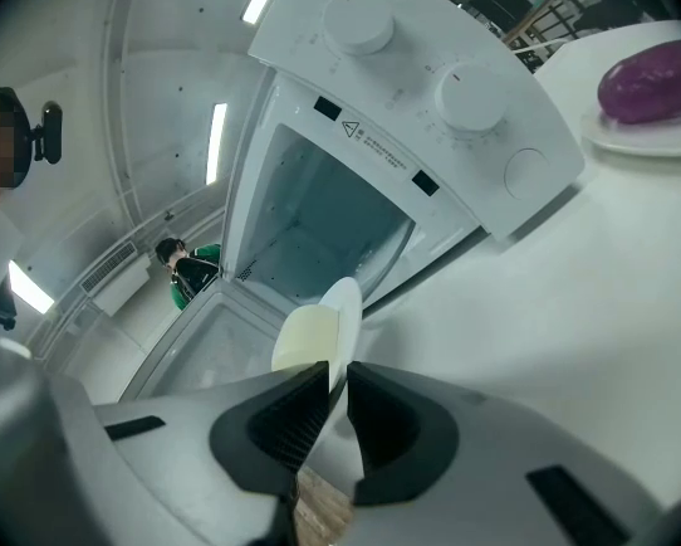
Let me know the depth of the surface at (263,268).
37.5 centimeters
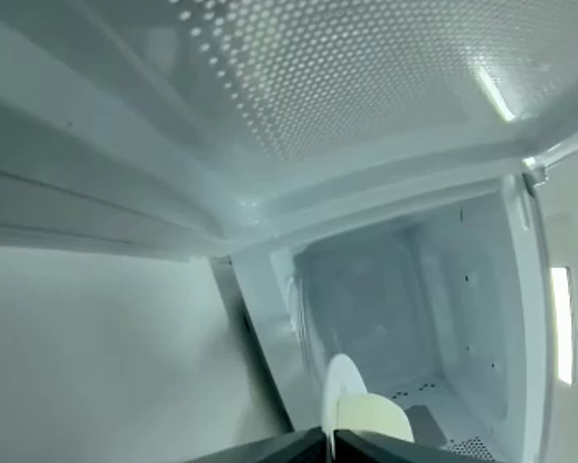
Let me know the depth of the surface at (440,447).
18.5 centimeters
